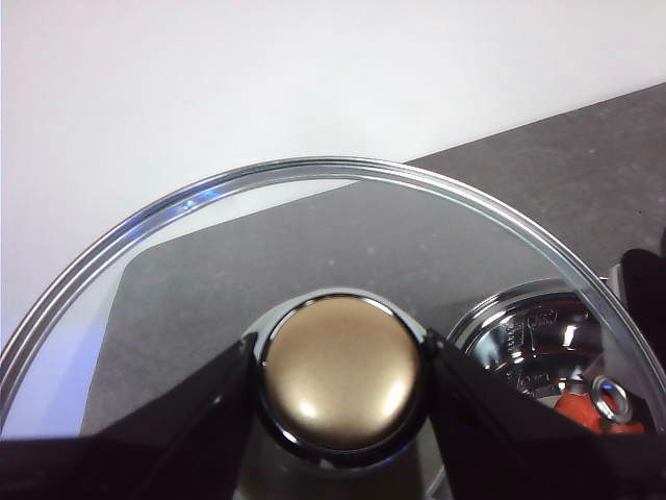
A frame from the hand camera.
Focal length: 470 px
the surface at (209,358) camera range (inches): 25.8
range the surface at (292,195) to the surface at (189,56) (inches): 12.0
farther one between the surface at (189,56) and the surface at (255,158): surface at (255,158)
